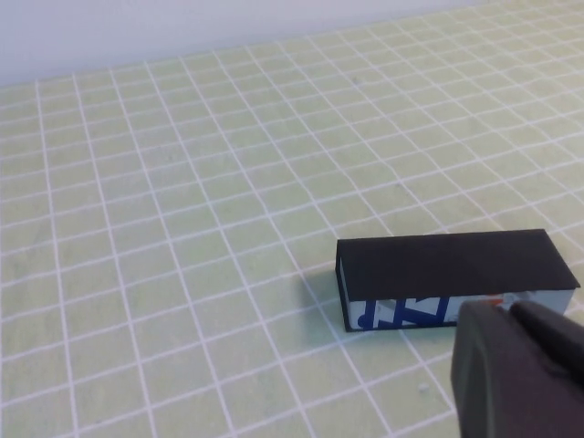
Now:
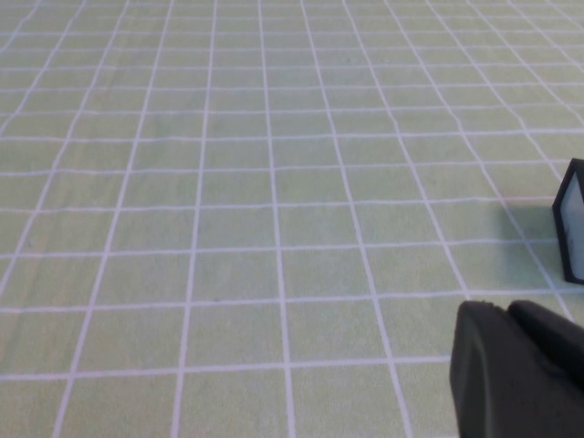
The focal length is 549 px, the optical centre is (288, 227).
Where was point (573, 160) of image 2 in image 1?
[339, 240]
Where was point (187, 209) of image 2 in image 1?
[58, 345]
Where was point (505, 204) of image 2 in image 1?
[302, 275]
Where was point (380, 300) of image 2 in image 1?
[222, 386]
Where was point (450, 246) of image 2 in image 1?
[267, 324]
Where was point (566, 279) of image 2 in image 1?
[346, 330]
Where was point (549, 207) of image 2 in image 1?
[333, 270]
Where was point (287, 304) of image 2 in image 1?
[153, 410]
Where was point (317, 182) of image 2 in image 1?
[161, 290]
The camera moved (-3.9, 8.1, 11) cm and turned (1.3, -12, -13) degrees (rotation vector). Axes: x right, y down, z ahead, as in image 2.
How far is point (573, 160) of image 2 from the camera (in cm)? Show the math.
Match in image 1: (339, 240)
Lens distortion: small
Without the rotation = (339, 240) rotated by (-1.3, 12, 13) degrees = (452, 278)
Shift in x = 452 - 573 = -121 px
Pixels from centre = 452 - 288 = 164 px
Depth = (focal length · move right - pixels from centre · move ahead) / shift = (549 · (-3.9) - 164 · 11) / (-121) = (-2141.1 - 1804) / (-121) = -3945.1 / (-121) = 32.6 cm
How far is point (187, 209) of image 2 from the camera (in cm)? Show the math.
Match in image 1: (58, 345)
Lens distortion: small
Without the rotation = (58, 345) rotated by (-1.3, 12, 13) degrees = (162, 311)
Shift in y = 311 - 209 = 102 px
Pixels from centre = 311 - 227 = 84 px
Depth = (focal length · move down - pixels from centre · move ahead) / shift = (549 · 8.1 - 84 · 11) / 102 = (4446.9 - 924) / 102 = 3522.9 / 102 = 34.5 cm
